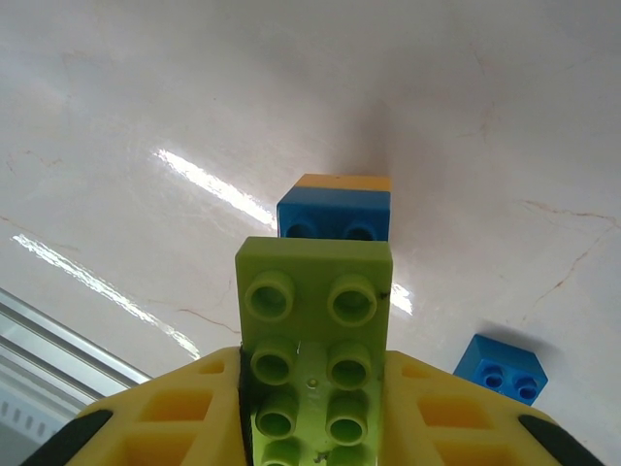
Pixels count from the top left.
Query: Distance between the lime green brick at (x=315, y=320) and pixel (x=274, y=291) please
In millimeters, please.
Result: Straight line: 10 millimeters.
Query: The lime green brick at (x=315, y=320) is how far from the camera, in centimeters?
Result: Close to 7.8 centimeters.
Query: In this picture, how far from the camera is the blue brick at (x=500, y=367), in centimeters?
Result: It's roughly 17.7 centimeters from the lens.
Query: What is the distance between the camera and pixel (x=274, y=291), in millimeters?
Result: I'd say 76 millimeters.
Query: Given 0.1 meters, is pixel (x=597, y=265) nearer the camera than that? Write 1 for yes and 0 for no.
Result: 0
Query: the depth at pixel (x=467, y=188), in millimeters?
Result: Around 168 millimeters.
